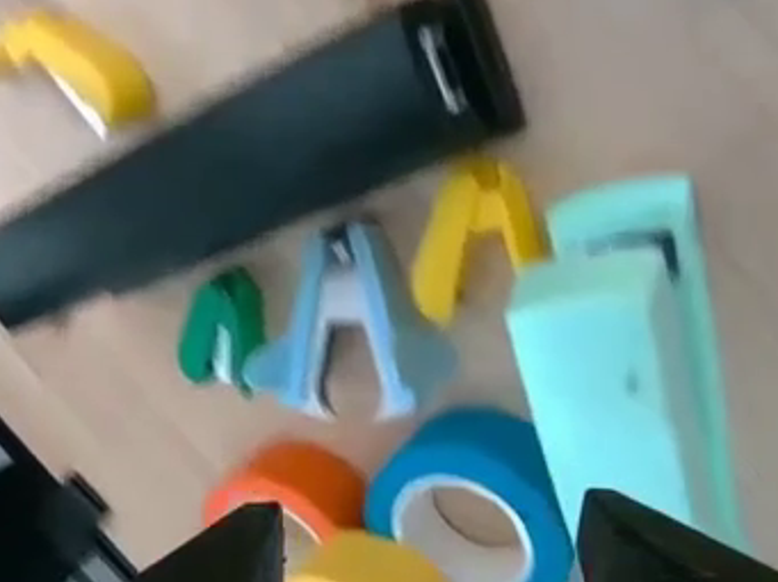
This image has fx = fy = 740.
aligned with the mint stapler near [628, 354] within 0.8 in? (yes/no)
no
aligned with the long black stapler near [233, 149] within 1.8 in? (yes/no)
no
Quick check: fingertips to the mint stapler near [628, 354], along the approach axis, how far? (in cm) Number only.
3.3
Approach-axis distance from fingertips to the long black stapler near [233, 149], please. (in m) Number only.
0.076
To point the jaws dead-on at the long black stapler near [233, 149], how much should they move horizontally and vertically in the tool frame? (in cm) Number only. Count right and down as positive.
(-3.8, -4.9)
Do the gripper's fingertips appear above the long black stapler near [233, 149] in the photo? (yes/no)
no
